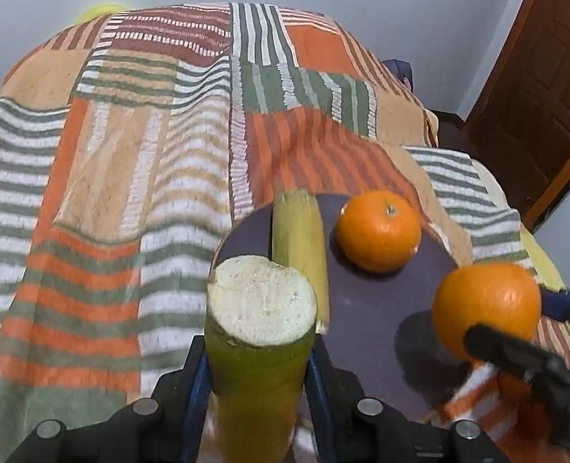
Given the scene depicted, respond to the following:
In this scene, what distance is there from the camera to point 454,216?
1.039 ft

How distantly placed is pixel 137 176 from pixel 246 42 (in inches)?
12.04

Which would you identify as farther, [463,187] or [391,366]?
[463,187]

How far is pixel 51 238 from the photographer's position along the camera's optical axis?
0.604ft

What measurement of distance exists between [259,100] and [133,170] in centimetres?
18.0

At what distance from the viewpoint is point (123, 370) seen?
165 millimetres

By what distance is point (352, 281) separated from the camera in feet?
0.773

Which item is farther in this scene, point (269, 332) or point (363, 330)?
point (363, 330)

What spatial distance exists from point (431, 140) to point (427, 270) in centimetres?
37.3

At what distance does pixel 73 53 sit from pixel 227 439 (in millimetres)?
459

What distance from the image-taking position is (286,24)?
0.536m

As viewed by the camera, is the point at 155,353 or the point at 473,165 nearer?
the point at 155,353

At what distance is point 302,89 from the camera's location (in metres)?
0.409

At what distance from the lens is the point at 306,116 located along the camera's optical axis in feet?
1.163

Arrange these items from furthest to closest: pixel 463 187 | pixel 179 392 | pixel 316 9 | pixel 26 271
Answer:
pixel 316 9 → pixel 463 187 → pixel 26 271 → pixel 179 392

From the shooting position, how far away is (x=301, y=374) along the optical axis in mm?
92

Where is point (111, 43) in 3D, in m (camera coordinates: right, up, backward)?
(-0.224, 0.259, -0.346)

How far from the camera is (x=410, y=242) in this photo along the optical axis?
0.742 ft

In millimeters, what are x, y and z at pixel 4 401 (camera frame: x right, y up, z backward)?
(-149, -88, -110)

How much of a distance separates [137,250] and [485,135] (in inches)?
88.78

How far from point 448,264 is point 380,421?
0.210 metres

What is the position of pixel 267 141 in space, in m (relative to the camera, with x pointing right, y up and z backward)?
(-0.016, 0.090, -0.319)

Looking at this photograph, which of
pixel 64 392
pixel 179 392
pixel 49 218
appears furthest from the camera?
pixel 49 218
